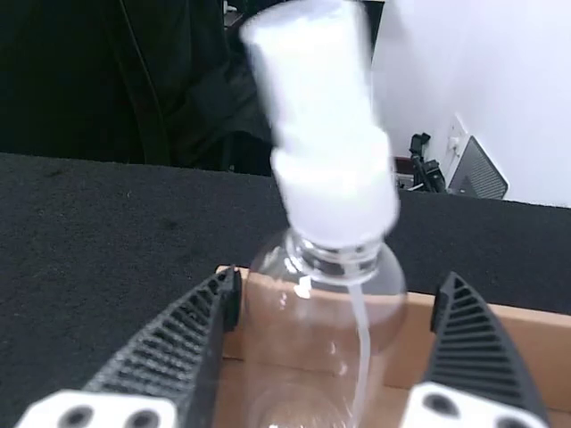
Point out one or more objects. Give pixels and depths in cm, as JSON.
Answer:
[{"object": "capped bottle", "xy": [326, 235], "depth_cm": 10.5}]

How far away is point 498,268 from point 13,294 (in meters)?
0.25

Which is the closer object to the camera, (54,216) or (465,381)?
(465,381)

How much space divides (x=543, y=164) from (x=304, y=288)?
939mm

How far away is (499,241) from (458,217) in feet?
0.09

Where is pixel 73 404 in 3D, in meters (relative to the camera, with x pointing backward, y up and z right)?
(-0.072, -0.035, -0.037)

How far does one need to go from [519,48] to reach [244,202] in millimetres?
958

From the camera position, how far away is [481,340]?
97 millimetres

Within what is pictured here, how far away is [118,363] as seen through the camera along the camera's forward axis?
3.36 inches

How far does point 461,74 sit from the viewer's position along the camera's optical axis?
48.64 inches

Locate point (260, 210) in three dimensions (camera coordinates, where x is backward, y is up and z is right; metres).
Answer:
(-0.245, -0.001, -0.012)

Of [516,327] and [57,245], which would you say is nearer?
[516,327]

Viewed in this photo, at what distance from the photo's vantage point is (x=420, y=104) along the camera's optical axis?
4.710 ft

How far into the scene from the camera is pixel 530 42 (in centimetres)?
88.7

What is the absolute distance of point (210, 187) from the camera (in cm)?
25.9

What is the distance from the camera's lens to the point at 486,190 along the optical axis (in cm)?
111.3

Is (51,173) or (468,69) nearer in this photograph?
(51,173)

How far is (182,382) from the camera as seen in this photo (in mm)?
84
